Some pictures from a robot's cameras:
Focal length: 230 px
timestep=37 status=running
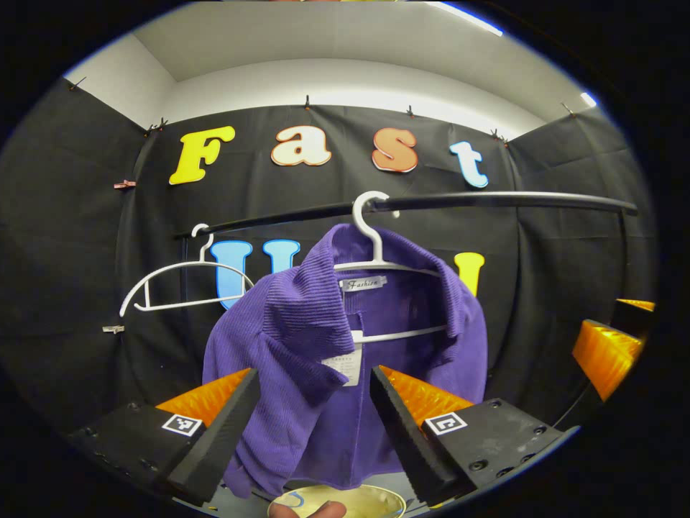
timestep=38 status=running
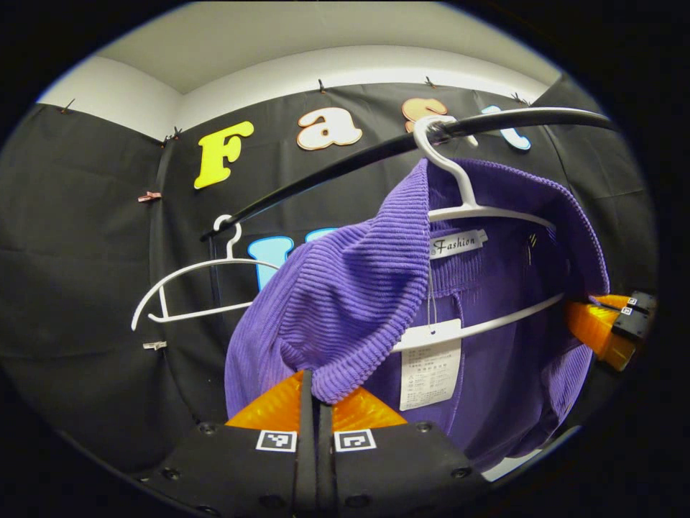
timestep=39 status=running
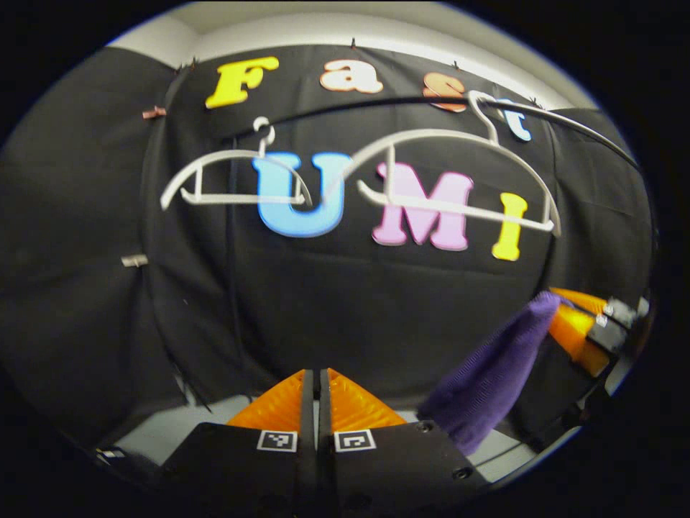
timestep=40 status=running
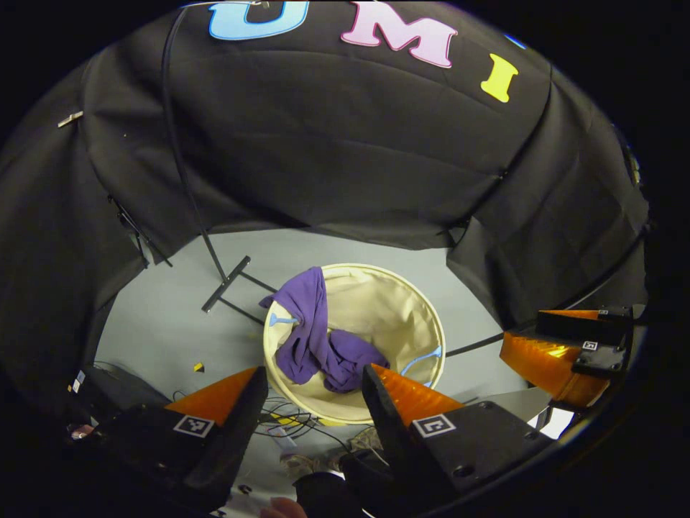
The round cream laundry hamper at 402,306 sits 57.9 cm from the camera.
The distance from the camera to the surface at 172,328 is 67.2 cm.
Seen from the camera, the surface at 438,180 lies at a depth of 86.7 cm.
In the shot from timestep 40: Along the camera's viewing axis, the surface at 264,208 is 86.4 cm out.
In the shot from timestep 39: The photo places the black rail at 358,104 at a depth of 26.9 cm.
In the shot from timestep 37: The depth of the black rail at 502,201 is 21.4 cm.
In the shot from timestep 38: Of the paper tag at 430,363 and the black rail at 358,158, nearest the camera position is the paper tag.
